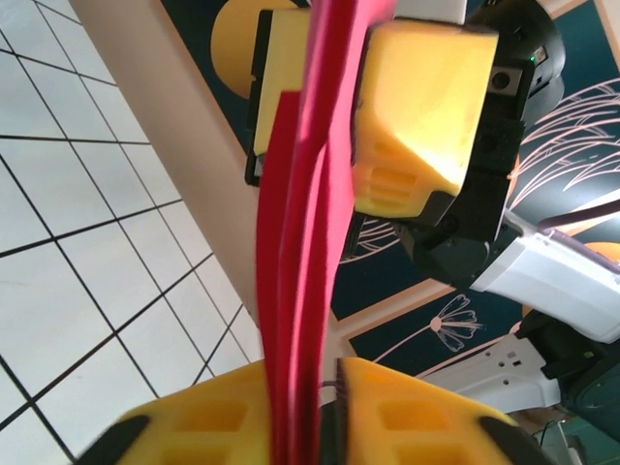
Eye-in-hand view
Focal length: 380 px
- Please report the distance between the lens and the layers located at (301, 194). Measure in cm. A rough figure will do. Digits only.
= 6
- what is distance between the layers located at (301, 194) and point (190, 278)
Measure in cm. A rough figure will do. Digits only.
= 50
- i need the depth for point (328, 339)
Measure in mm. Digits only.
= 742
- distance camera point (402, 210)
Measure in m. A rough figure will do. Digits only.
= 0.11
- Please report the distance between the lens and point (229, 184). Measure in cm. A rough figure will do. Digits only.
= 68
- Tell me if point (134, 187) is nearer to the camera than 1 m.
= Yes.
